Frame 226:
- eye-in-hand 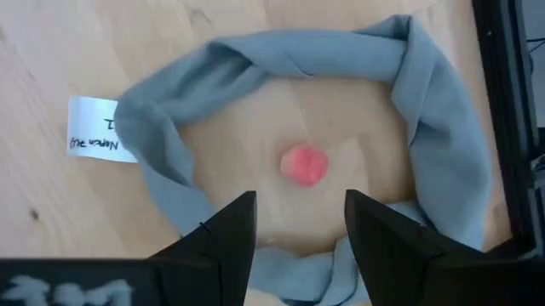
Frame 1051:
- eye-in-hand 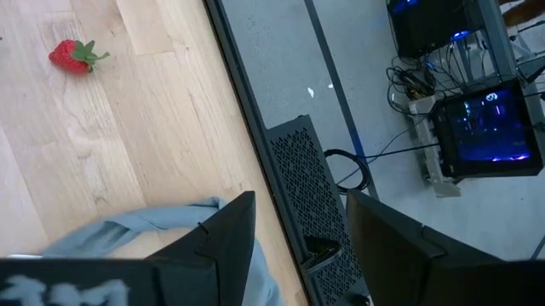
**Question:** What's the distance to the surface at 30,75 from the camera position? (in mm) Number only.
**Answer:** 283

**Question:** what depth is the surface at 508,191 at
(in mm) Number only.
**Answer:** 2835

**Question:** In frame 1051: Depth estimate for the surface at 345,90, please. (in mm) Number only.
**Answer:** 1802

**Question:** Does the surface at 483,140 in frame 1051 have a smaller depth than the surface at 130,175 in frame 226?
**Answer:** no

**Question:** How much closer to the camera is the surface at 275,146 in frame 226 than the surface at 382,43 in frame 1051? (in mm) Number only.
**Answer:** 1895

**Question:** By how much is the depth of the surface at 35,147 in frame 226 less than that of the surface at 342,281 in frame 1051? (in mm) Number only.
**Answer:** 654

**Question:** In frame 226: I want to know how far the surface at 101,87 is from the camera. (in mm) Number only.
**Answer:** 163

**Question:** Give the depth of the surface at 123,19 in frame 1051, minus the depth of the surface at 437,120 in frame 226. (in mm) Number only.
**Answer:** 155

